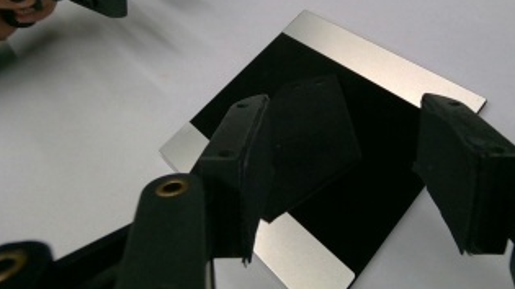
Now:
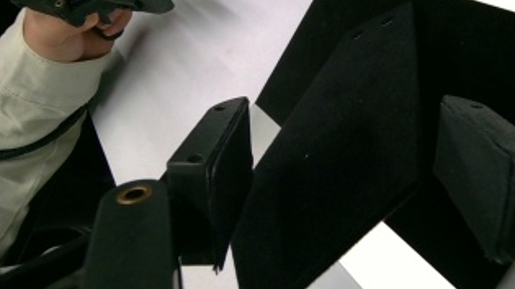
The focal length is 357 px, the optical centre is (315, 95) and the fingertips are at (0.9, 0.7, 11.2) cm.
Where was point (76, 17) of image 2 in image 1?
out of view
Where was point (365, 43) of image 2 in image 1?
[304, 93]
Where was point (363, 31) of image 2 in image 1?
[300, 85]
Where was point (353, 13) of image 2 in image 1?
[291, 72]
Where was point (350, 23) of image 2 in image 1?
[288, 78]
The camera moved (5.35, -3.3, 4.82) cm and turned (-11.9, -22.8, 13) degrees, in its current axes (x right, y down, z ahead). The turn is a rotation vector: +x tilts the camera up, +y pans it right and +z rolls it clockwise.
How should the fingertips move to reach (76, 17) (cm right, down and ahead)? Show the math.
In image 1: out of view, so can't triangulate
Depth ~ 24.2 cm
Right of the camera ~ -16.4 cm
Down from the camera ~ -5.4 cm
From the fingertips = (right, down, depth) - fingertips = (-16.4, -5.4, 24.2) - (0.9, 0.7, 11.2) = (-17.3, -6.1, 13.0) cm
Between the fingers? no
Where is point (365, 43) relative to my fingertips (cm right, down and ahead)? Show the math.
In image 1: (304, 93)
Lens distortion: small
Without the rotation = (304, 93) rotated by (11.9, 22.8, -13) degrees = (444, 0)
Shift in x = 444 - 365 = 79 px
Pixels from centre = 444 - 315 = 129 px
Depth = (focal length * move right - pixels from centre * move ahead) / shift = (357 * 5.35 - 129 * 4.82) / 79 = (1909.95 - 621.78) / 79 = 1288.17 / 79 = 16.3 cm
Right of the camera = (x - centre x) * depth / focal length = (365 - 315) * 16.3 / 357 = 2.3 cm
Down from the camera = (y - centre y) * depth / focal length = (43 - 95) * 16.3 / 357 = -2.4 cm
From the fingertips = (right, down, depth) - fingertips = (2.3, -2.4, 16.3) - (0.9, 0.7, 11.2) = (1.4, -3.1, 5.1) cm
Between the fingers? no
